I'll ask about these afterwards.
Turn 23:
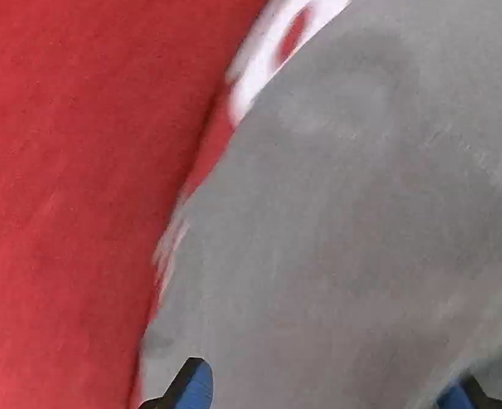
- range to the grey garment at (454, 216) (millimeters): 123
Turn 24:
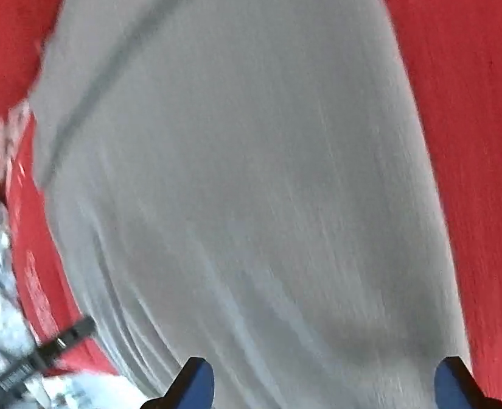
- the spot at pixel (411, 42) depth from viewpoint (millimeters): 108
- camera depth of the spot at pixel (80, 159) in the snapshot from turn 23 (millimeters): 272
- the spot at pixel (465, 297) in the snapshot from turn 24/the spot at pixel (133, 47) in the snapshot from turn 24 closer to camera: spot at pixel (465, 297) in the snapshot from turn 24
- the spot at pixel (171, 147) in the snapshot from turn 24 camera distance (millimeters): 207
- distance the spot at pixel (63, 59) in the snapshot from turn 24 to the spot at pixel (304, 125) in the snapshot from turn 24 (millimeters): 289
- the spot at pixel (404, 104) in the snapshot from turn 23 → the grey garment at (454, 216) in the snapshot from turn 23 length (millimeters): 55
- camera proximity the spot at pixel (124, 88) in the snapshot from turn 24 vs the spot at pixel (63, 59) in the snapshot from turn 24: spot at pixel (124, 88) in the snapshot from turn 24
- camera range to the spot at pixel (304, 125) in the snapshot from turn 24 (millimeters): 144
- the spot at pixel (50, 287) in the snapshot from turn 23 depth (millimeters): 305
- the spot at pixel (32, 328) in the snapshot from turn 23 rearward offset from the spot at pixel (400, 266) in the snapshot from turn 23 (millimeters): 173
